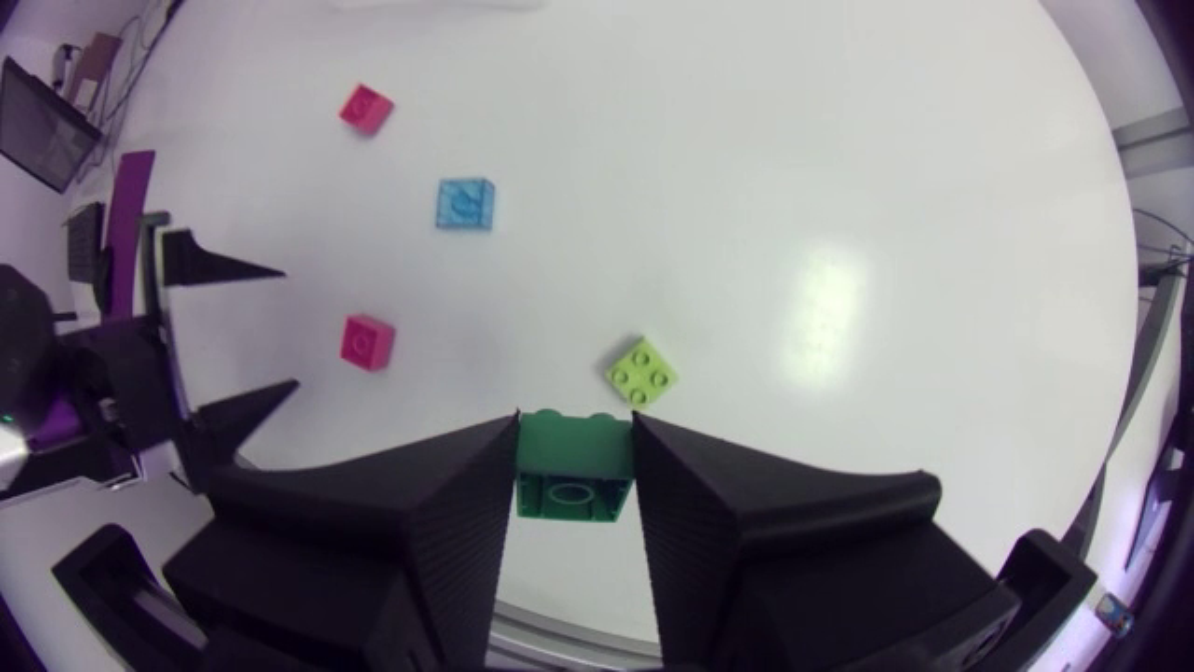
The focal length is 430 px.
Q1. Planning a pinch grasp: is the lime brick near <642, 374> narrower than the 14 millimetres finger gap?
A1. no

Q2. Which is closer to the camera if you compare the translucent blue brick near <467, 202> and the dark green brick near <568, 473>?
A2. the dark green brick

